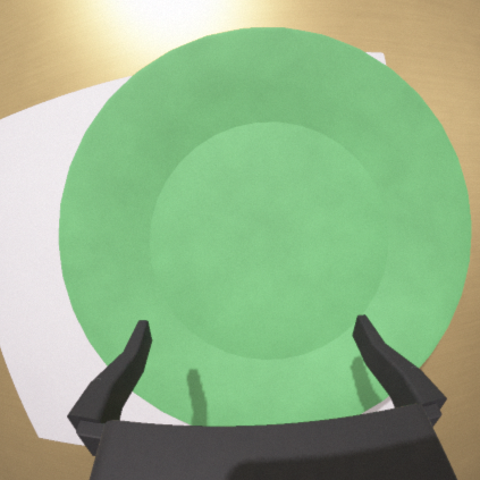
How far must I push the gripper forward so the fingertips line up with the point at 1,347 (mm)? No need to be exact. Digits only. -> 39
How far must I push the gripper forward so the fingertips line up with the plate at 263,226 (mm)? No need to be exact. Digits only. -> 53
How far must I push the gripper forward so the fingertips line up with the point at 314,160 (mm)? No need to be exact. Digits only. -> 63
